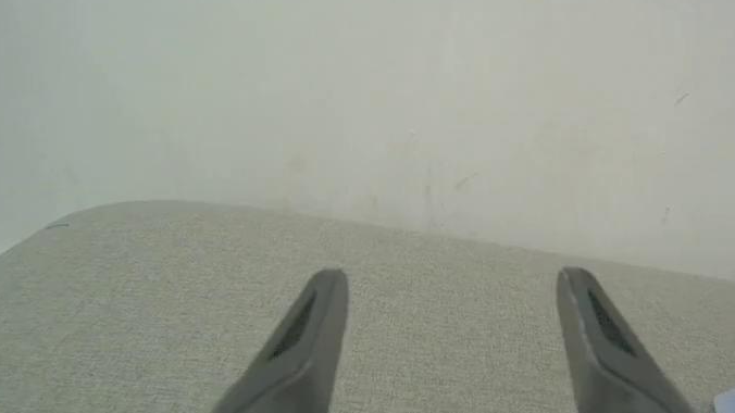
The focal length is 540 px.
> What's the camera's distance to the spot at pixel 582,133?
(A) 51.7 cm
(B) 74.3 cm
(A) 51.7 cm
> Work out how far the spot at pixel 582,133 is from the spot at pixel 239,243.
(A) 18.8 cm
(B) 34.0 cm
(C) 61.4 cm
(B) 34.0 cm
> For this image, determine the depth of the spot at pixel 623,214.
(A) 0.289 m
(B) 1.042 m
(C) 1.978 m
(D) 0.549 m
(D) 0.549 m
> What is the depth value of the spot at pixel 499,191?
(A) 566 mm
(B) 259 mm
(A) 566 mm
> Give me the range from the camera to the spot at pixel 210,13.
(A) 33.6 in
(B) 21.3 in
(B) 21.3 in
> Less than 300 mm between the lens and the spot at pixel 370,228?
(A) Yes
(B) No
(B) No
